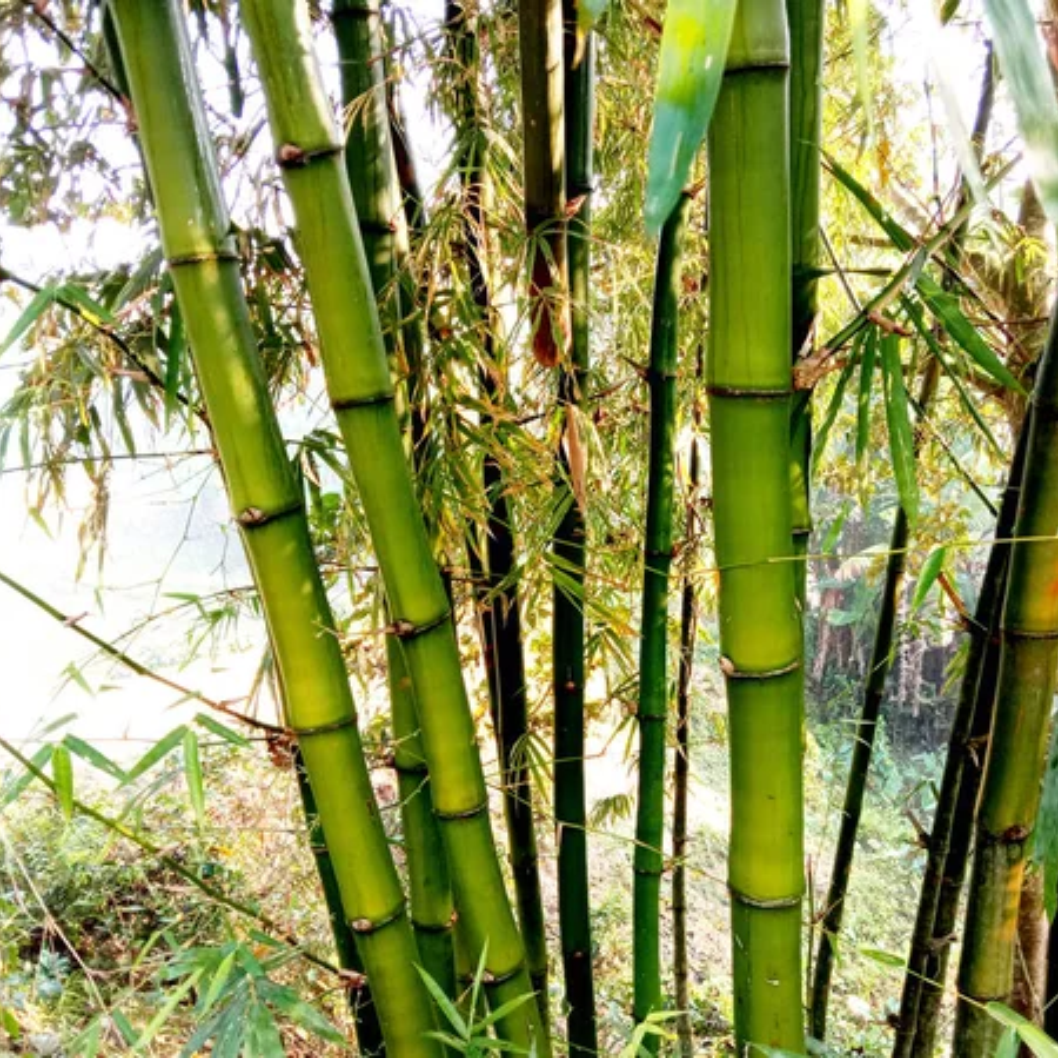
I'd like to know the width of the slender bamboo cane located at 880,661. I need it in meters. Number only.
=> 0.02
Can you tell how far the slender bamboo cane located at 880,661 is from the camera? I need it in meters. Number only.
=> 2.09
